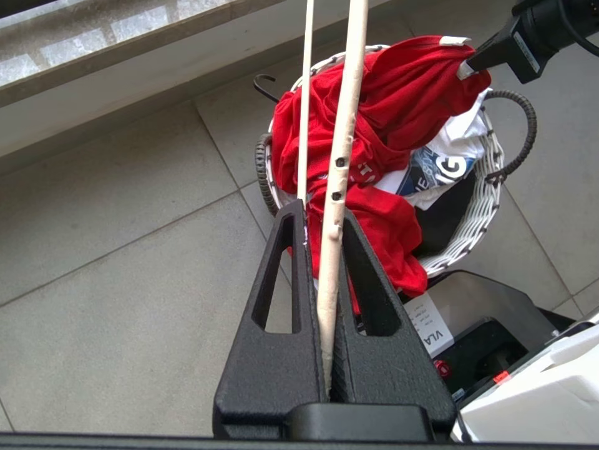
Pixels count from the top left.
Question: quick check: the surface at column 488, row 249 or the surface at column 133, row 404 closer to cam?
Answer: Going with the surface at column 133, row 404.

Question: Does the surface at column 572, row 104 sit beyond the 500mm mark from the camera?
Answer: yes

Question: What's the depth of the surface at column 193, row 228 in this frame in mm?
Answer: Maybe 877mm.

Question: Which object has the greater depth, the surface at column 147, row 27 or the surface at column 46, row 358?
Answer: I think the surface at column 46, row 358.

